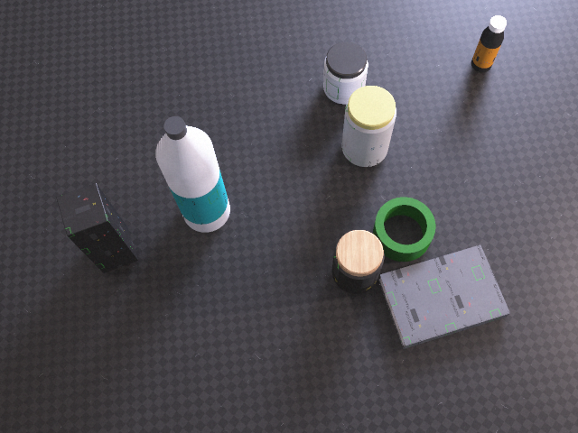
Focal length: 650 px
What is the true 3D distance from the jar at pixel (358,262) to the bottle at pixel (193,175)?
11.7 inches
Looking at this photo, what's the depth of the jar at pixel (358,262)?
41.4 inches
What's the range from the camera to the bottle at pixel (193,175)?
38.8 inches
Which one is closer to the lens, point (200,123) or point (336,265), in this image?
point (336,265)
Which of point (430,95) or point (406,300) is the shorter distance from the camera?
point (406,300)
